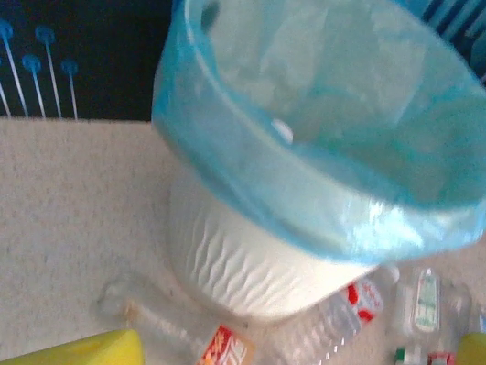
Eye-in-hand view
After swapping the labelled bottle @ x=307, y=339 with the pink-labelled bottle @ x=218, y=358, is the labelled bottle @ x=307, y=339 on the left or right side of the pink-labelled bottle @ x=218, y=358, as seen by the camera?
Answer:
left
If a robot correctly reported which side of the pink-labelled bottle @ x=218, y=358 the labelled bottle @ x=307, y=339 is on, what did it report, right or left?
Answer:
right
